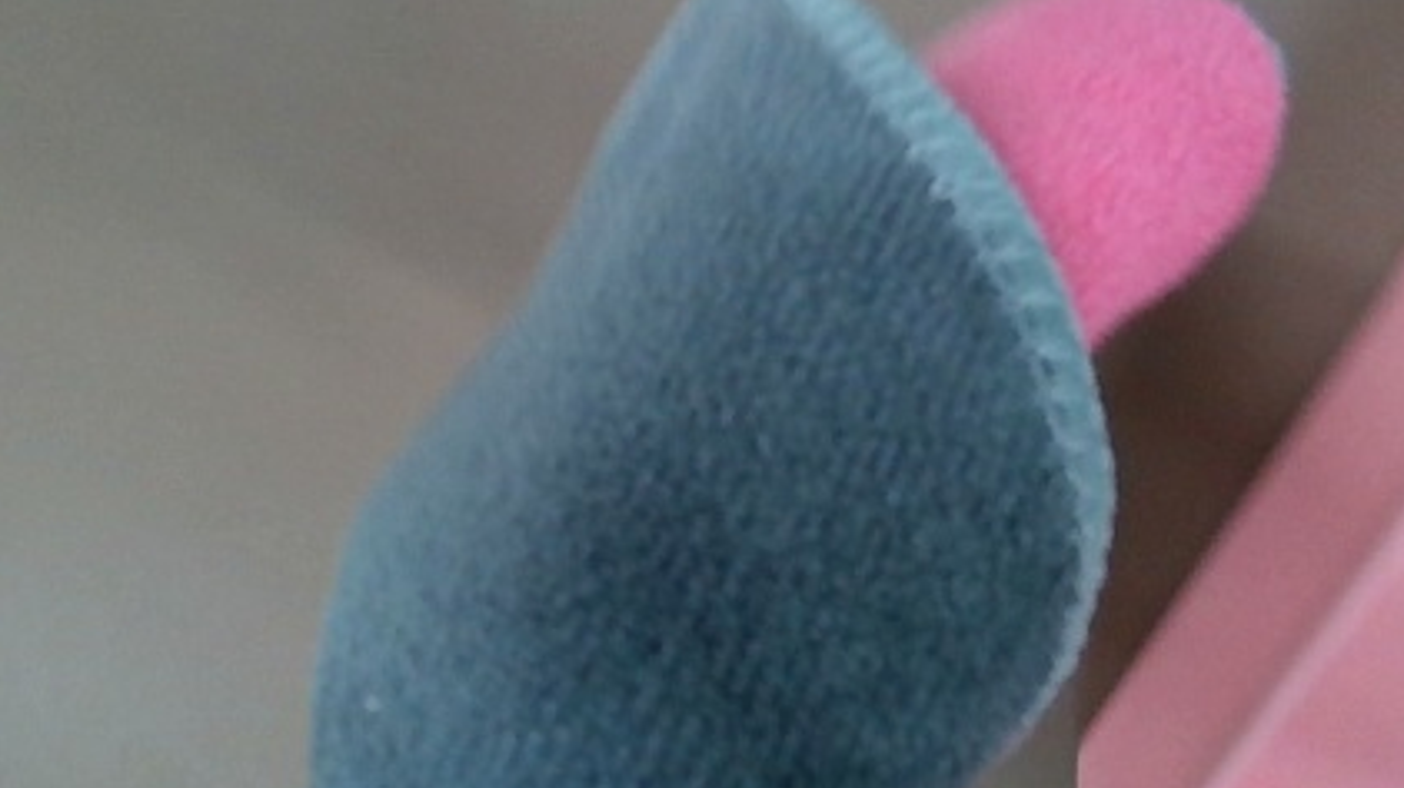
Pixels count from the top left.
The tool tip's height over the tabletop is 254 mm.
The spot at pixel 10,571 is 0 mm above the tabletop.
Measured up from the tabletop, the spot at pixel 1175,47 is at 218 mm.
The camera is 389 mm above the tabletop.
